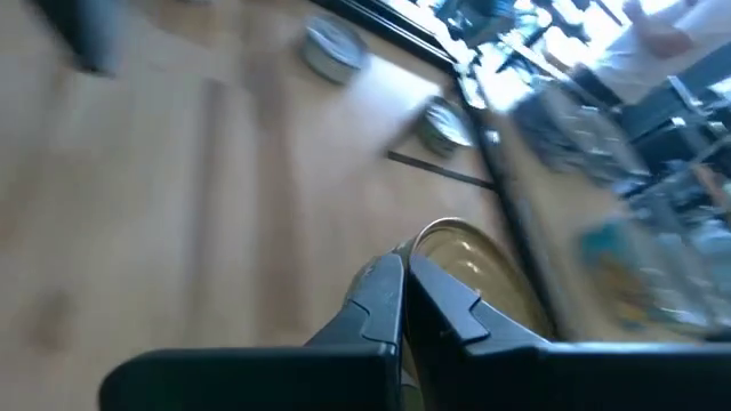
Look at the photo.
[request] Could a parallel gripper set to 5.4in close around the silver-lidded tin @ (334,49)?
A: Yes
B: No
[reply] A
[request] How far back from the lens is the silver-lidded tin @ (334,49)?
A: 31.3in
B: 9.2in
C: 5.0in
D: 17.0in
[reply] D
